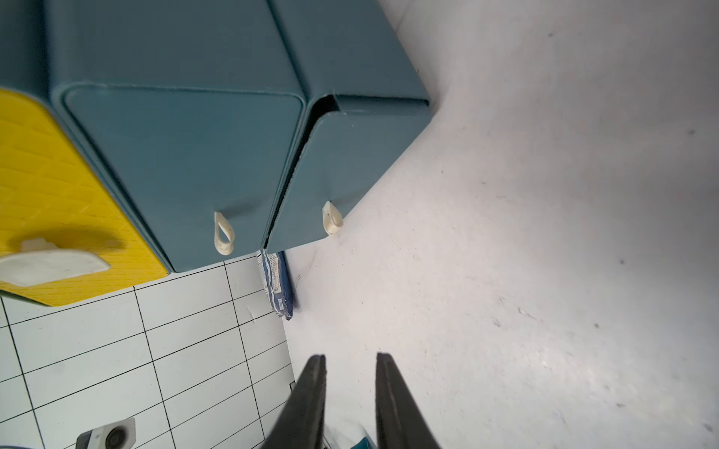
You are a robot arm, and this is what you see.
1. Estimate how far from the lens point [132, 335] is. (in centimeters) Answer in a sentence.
The range from the camera to point [132, 335] is 50 cm.
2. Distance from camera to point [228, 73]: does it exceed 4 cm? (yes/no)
Yes
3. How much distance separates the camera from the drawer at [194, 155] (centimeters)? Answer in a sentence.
The drawer at [194, 155] has a depth from the camera of 10 cm.
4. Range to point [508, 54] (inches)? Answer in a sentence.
From where the picture was taken, point [508, 54] is about 4 in away.
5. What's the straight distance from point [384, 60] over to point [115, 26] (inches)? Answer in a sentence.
The Euclidean distance from point [384, 60] to point [115, 26] measures 4 in.
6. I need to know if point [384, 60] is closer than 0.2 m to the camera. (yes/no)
Yes
